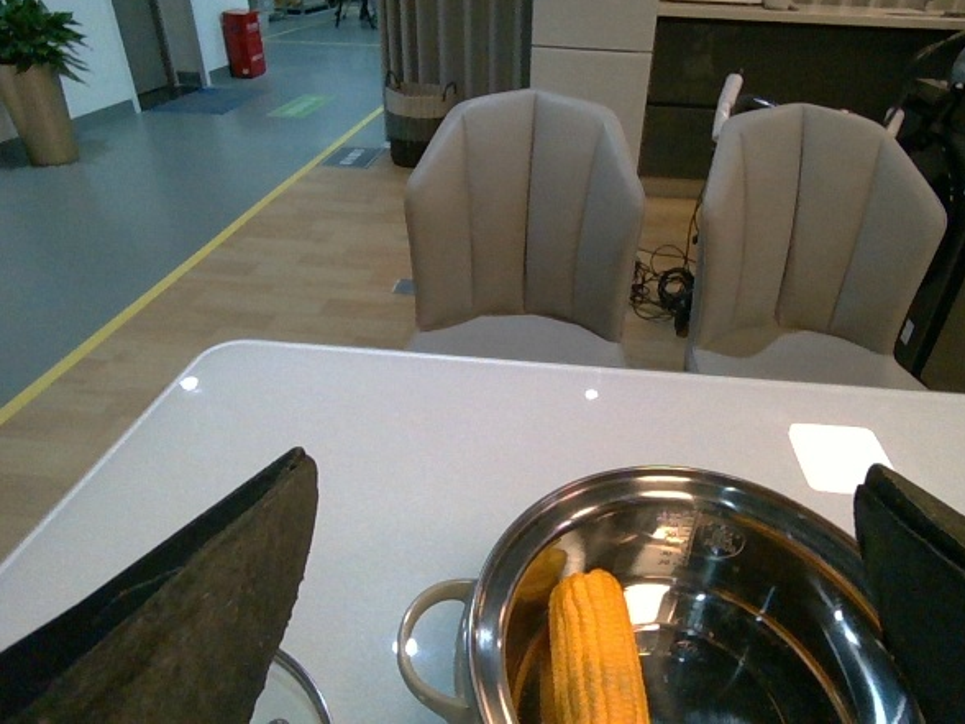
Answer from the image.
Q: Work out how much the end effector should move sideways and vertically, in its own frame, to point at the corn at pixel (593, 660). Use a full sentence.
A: Aligning the claw with the corn at pixel (593, 660) in gripper coordinates takes 29 millimeters to the right and 251 millimeters down.
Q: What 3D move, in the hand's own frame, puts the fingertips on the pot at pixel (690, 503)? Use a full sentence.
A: Using the gripper's own axes, the move from the fingertips to the pot at pixel (690, 503) is 95 millimeters to the right, 223 millimeters down and 224 millimeters forward.
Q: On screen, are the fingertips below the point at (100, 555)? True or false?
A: False.
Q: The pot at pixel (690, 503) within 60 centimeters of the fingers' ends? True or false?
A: True.
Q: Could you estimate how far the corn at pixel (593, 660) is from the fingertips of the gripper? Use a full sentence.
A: The straight-line distance between the gripper tips and the corn at pixel (593, 660) is 288 millimeters.
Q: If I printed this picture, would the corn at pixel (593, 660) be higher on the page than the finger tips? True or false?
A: False.
